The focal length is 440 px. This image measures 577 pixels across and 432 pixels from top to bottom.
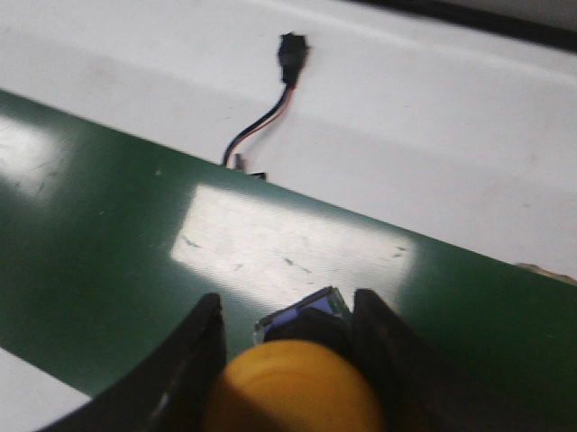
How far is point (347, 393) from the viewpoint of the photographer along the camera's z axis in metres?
0.080

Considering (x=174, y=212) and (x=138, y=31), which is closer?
(x=174, y=212)

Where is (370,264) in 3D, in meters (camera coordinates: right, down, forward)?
(0.045, 0.031, 0.235)

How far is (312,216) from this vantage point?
24.8 centimetres

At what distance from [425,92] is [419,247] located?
0.480ft

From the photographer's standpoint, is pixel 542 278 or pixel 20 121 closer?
pixel 542 278

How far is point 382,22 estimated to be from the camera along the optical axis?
35.1 cm

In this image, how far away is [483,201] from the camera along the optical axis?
0.299 meters

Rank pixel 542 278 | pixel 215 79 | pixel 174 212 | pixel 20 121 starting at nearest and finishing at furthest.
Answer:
pixel 542 278, pixel 174 212, pixel 20 121, pixel 215 79

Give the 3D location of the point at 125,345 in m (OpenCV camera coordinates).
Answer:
(-0.090, 0.079, 0.251)

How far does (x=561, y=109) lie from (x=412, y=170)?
0.351 feet

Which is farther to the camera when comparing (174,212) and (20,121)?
(20,121)

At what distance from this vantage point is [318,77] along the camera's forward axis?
34.8cm

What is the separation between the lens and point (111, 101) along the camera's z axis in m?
0.377

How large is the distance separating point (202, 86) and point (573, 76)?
0.274 m

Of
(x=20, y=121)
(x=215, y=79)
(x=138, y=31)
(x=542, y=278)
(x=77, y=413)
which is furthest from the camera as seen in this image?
(x=138, y=31)

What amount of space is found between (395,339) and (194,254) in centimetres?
18.6

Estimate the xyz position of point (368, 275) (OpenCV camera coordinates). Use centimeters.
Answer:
(4.3, 3.7, 23.4)

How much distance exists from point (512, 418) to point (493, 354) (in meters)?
0.171

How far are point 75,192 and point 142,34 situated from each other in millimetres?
179

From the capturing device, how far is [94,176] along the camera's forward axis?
0.284 meters

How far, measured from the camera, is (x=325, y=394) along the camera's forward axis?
79 mm

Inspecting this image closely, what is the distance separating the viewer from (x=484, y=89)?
32.0 centimetres
